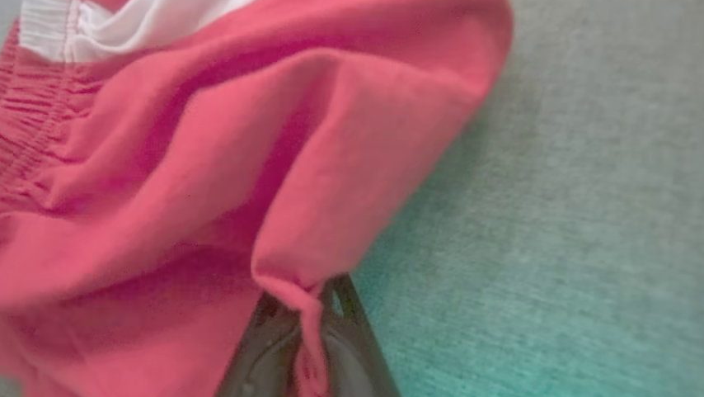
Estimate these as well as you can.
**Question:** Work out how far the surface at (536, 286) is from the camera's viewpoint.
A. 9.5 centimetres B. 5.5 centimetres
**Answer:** A. 9.5 centimetres

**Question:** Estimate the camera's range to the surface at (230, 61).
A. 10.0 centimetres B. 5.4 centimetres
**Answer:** A. 10.0 centimetres

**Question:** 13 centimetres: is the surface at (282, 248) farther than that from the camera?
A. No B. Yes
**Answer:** A. No

